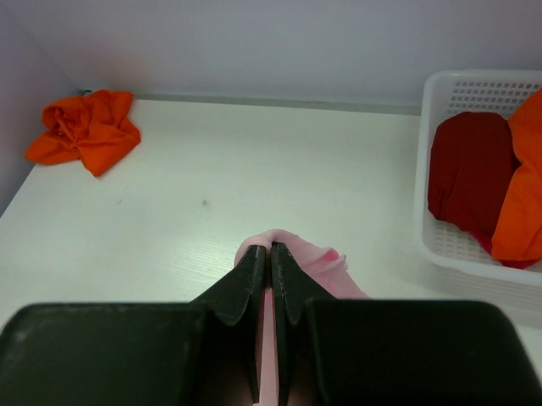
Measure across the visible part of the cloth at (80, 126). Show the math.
Physical size ≈ 24.1 cm
Endpoints: (41, 118), (139, 140)
Apparent size = √((139 − 41)² + (140 − 118)²) = 100 px
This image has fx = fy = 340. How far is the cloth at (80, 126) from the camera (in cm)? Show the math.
Distance = focal length × physical size ÷ apparent size = 340 × 24.1 ÷ 100 = 81.9 cm
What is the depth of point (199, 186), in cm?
67.5
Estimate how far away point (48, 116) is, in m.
0.764
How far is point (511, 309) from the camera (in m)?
0.462
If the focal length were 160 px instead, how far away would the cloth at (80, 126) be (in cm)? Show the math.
Distance = focal length × physical size ÷ apparent size = 160 × 24.1 ÷ 100 = 38.6 cm
